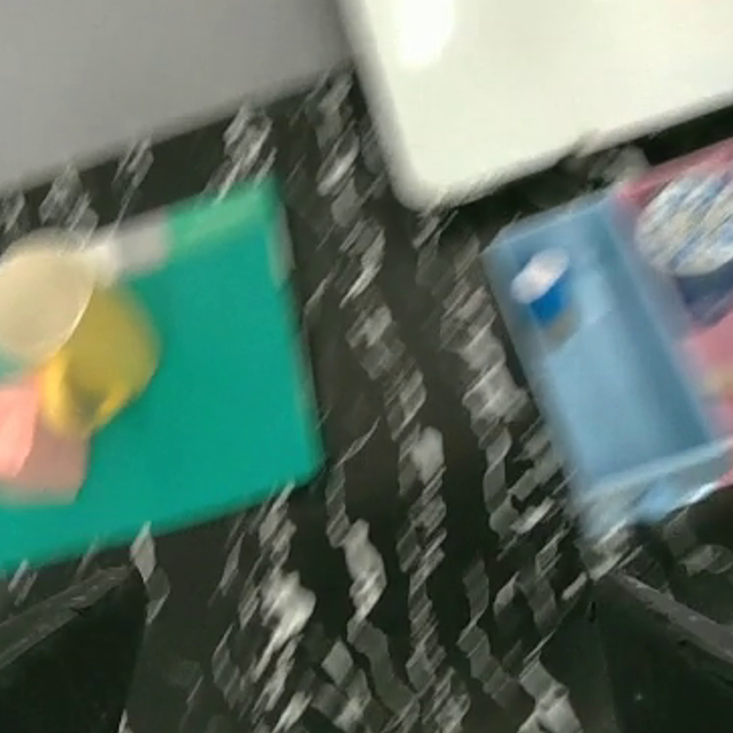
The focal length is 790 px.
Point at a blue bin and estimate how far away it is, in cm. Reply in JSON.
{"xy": [626, 416], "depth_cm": 47.6}
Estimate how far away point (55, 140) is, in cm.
62.5
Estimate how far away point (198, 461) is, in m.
0.53
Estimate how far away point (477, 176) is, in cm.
52.4
